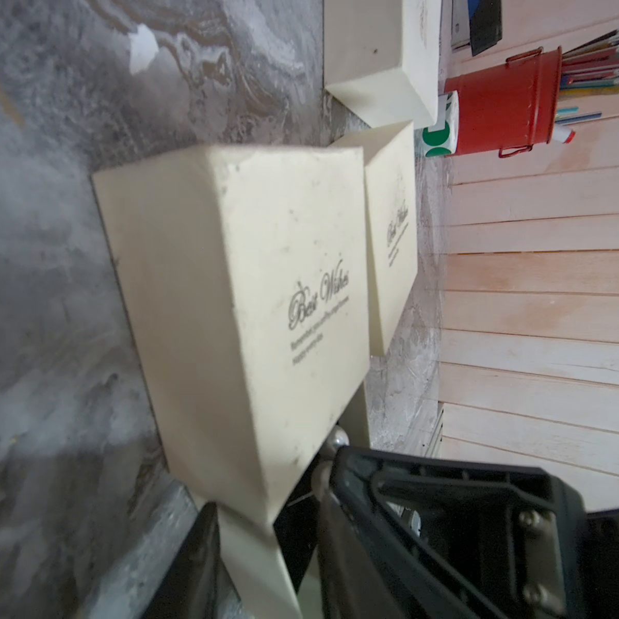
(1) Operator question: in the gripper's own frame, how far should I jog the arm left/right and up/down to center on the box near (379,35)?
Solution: right by 4.7 centimetres, up by 12.1 centimetres
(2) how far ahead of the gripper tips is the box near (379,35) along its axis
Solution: 11.9 centimetres
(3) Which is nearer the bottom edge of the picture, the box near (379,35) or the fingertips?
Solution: the fingertips
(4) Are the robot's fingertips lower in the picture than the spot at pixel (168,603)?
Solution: no
